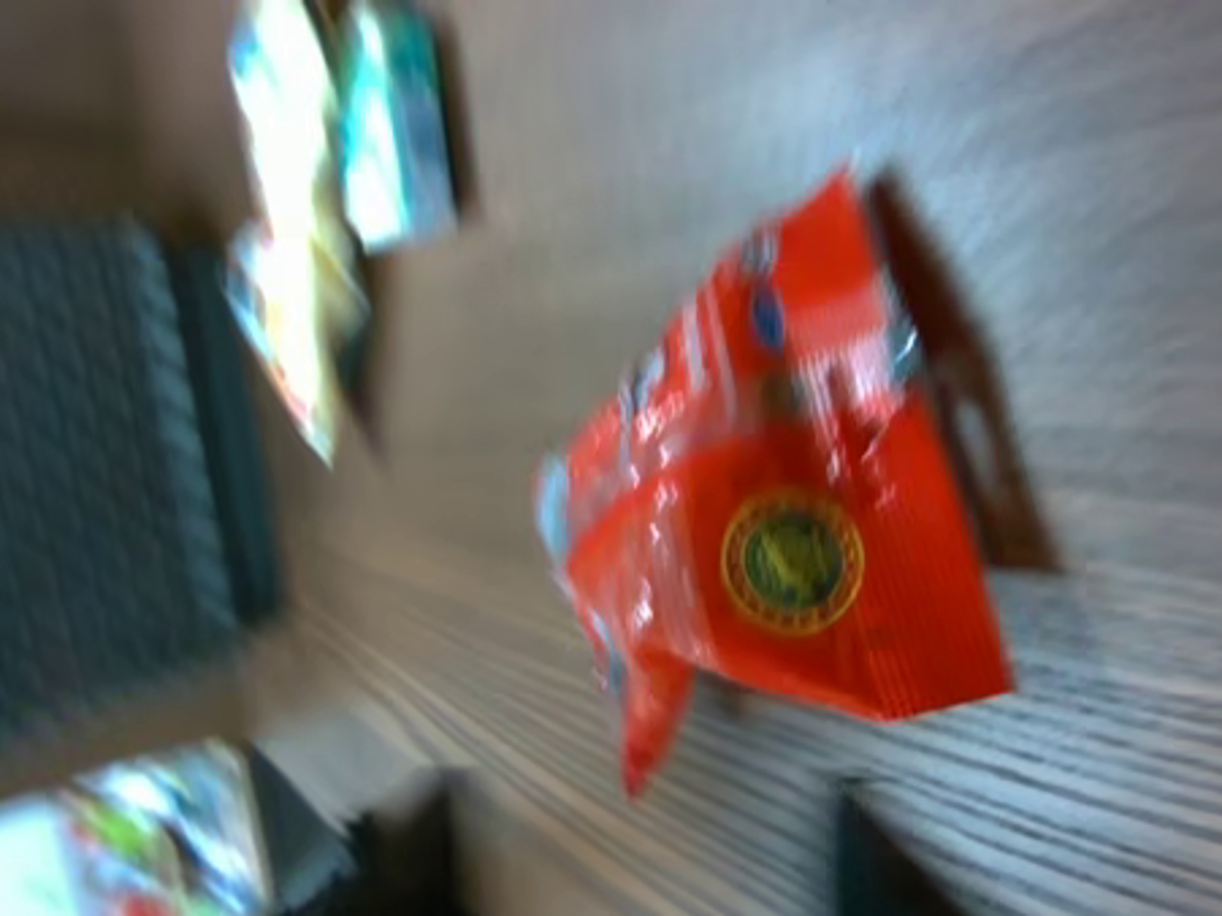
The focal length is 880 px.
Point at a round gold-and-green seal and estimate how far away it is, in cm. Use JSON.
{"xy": [795, 546], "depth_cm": 18.5}
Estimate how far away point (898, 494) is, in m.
0.178
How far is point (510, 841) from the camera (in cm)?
43.0
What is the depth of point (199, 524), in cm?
66.9
